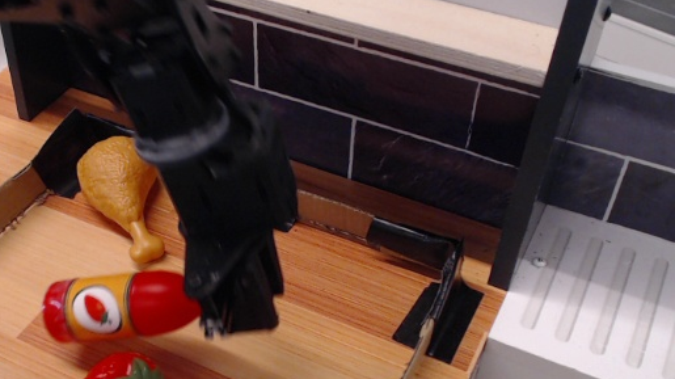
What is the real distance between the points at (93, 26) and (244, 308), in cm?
14.8
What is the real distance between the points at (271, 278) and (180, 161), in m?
0.103
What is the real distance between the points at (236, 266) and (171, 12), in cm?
11.2
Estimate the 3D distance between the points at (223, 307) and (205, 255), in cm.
2.3
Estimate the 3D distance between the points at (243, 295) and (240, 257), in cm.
1.7
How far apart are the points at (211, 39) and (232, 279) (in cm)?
10.0
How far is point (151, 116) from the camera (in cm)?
30.2
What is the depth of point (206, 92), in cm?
30.5
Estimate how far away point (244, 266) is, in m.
0.337
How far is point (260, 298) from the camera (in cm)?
34.8
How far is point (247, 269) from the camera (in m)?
0.336
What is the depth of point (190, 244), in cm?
33.4
